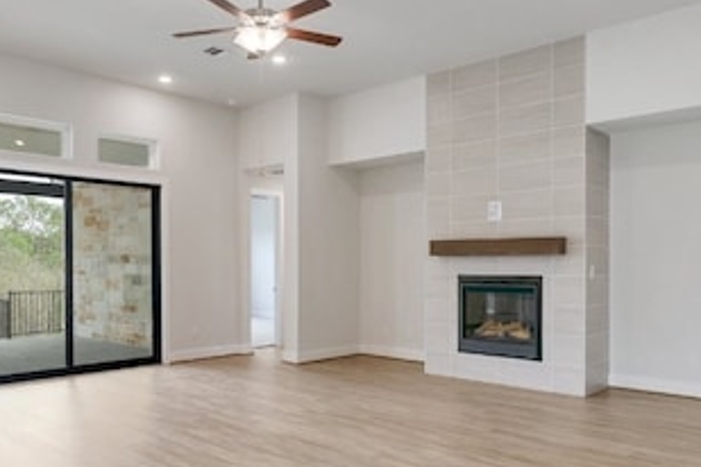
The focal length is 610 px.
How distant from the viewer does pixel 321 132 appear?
26.5 feet

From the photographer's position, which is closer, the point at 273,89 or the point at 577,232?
the point at 577,232

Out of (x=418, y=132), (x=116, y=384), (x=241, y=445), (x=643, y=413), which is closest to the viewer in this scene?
(x=241, y=445)

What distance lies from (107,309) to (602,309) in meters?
5.49

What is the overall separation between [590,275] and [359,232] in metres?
3.41

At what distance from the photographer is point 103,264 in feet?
23.2

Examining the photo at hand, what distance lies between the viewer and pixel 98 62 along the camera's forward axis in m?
6.54

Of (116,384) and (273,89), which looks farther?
(273,89)

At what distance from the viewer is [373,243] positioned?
8476 millimetres

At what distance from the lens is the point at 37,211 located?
6.51m

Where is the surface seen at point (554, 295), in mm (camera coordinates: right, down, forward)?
(1979, 637, 6083)

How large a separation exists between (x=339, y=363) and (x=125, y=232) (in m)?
3.10

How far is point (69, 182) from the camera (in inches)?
265

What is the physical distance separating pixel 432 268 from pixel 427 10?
9.37 ft

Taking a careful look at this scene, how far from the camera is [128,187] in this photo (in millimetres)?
7311

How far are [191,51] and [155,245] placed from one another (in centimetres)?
255

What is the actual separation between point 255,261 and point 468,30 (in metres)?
7.52

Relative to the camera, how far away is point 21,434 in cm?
425

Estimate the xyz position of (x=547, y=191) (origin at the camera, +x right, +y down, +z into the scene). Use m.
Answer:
(1.93, -0.39, 6.21)

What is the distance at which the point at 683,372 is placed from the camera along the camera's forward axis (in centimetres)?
589

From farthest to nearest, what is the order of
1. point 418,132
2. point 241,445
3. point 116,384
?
1. point 418,132
2. point 116,384
3. point 241,445

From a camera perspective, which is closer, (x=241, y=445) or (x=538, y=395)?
(x=241, y=445)

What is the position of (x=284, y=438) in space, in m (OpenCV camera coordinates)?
(-0.48, 1.48, 4.25)
